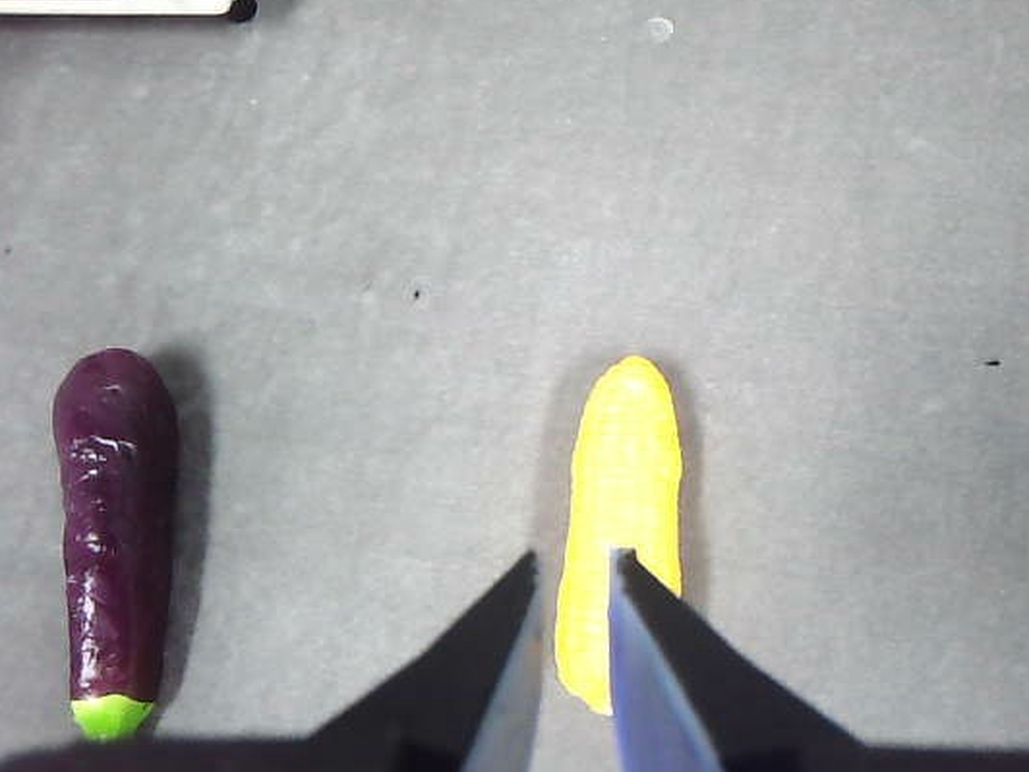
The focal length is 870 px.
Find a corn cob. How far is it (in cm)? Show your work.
Position in the image: (619, 521)
Edges: (567, 530), (679, 542)
Size in pixels = √((679 - 567)² + (542 - 530)²) = 113 px
Real size ≈ 4.0 cm
Distance from the camera = focal length · real size / size in pixels = 870 · 4.0 / 113 = 30.8 cm
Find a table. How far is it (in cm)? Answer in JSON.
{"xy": [882, 231], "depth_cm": 37.7}
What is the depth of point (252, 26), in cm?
46.3
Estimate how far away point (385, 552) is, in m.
0.35
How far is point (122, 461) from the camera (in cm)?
34.0
